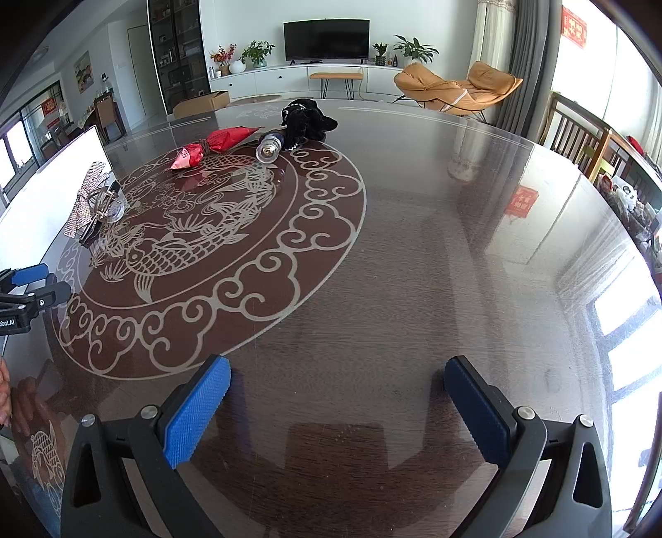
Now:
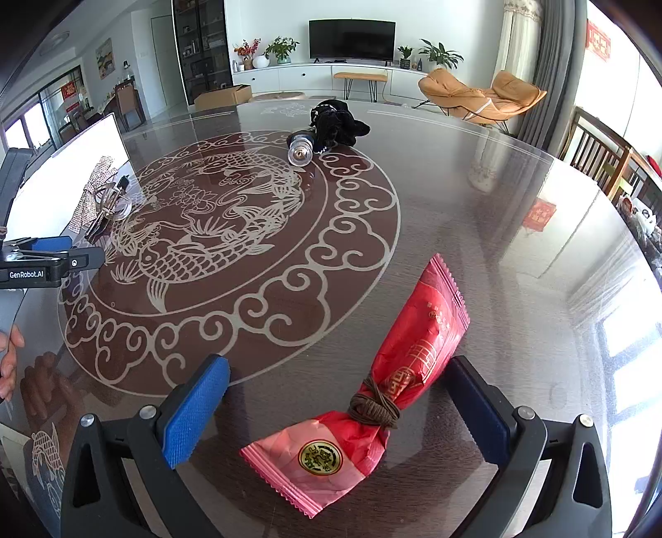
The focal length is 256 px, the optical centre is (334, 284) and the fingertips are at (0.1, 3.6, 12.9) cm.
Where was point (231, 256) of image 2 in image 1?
[209, 247]
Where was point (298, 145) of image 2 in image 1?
[266, 143]
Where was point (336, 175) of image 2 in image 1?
[306, 168]
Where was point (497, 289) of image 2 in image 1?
[483, 277]
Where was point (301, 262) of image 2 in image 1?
[273, 246]
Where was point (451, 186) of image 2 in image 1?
[431, 179]
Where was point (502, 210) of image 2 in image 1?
[484, 199]
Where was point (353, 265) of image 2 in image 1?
[321, 246]
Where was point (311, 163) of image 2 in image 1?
[282, 159]
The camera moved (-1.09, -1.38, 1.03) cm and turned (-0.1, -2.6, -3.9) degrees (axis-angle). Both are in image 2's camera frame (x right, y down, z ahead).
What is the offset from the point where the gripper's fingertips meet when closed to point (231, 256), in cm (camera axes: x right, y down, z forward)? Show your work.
In image 1: (209, 247)
Lens distortion: too large to triangulate
Estimated depth ≈ 15.8 cm
Right of the camera ≈ -6.8 cm
Down from the camera ≈ -1.9 cm
Offset = (right, down, depth) - fingertips = (-6.8, -1.9, 15.8) - (0.1, 3.6, 12.9) = (-6.9, -5.5, 2.9) cm
Would the fingertips close on that exact spot? no
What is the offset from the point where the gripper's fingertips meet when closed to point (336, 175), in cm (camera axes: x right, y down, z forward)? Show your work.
In image 1: (306, 168)
Lens distortion: too large to triangulate
Estimated depth ≈ 21.5 cm
Right of the camera ≈ 0.2 cm
Down from the camera ≈ -9.8 cm
Offset = (right, down, depth) - fingertips = (0.2, -9.8, 21.5) - (0.1, 3.6, 12.9) = (0.1, -13.4, 8.6) cm
Would the fingertips close on that exact spot? no
